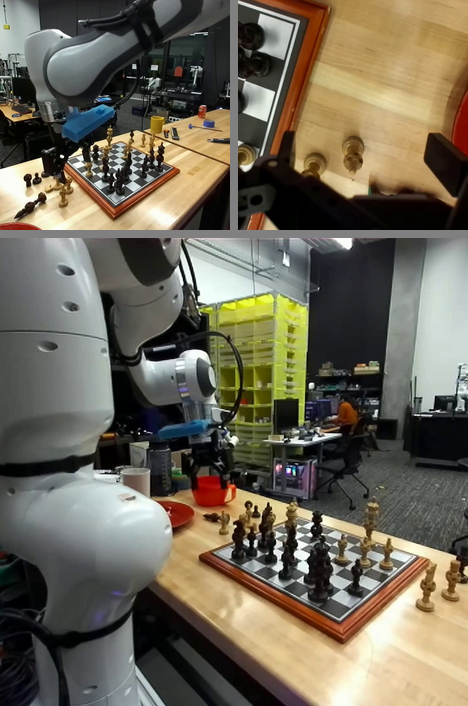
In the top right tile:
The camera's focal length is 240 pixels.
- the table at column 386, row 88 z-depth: 0.288 m
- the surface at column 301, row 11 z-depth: 0.255 m
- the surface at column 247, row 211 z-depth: 0.105 m
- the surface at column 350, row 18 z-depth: 0.268 m
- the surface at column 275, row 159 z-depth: 0.114 m
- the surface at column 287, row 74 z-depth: 0.269 m
